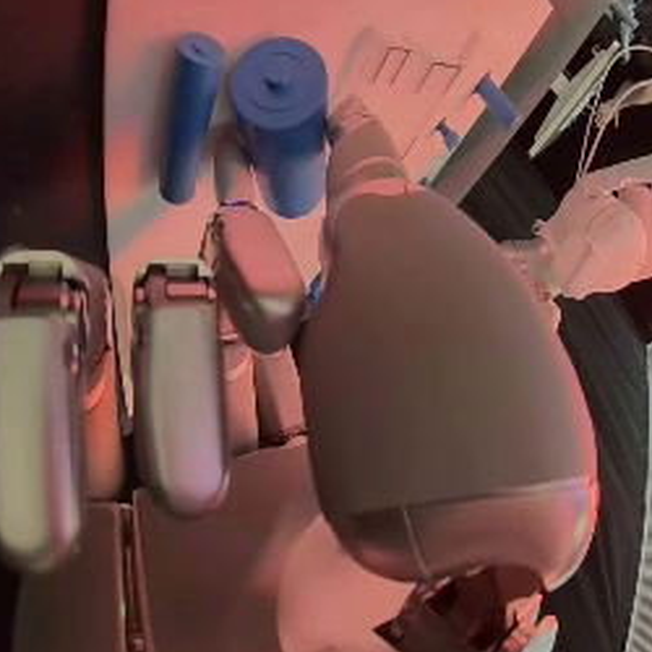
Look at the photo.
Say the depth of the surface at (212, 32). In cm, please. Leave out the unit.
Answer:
8.6
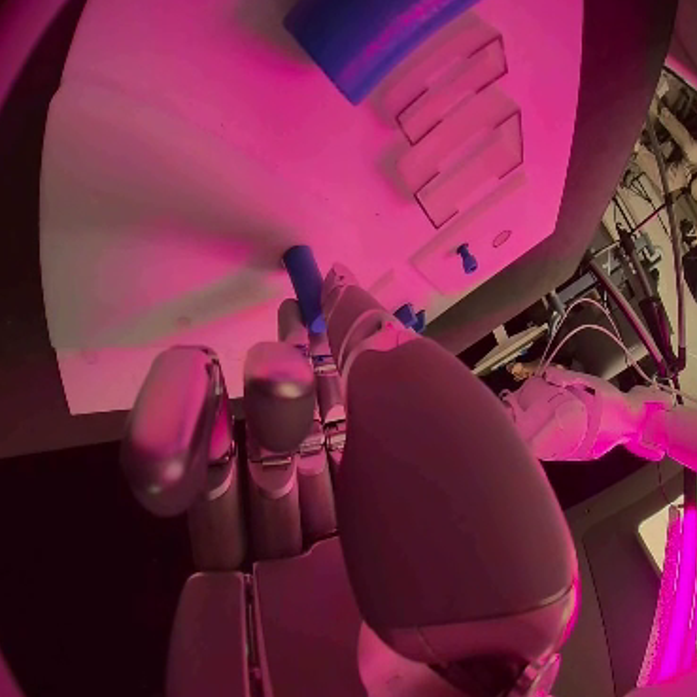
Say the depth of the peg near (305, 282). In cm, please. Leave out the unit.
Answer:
13.1
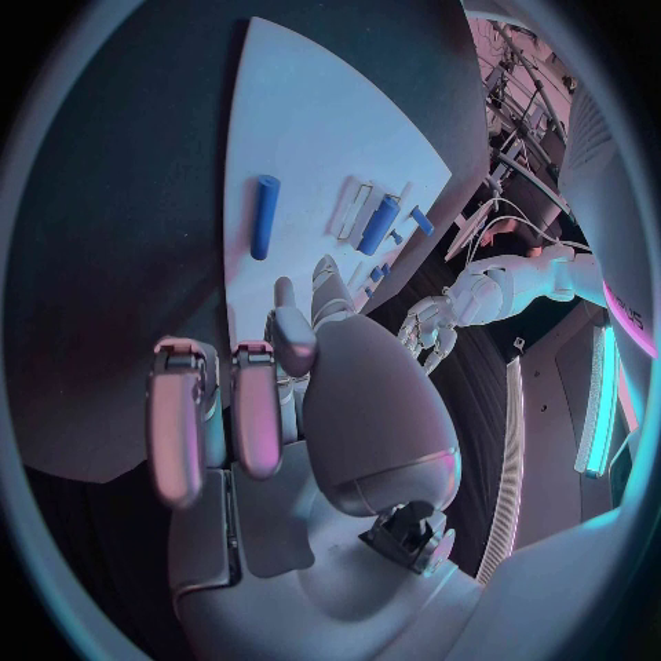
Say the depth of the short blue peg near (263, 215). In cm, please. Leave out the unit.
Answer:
10.4
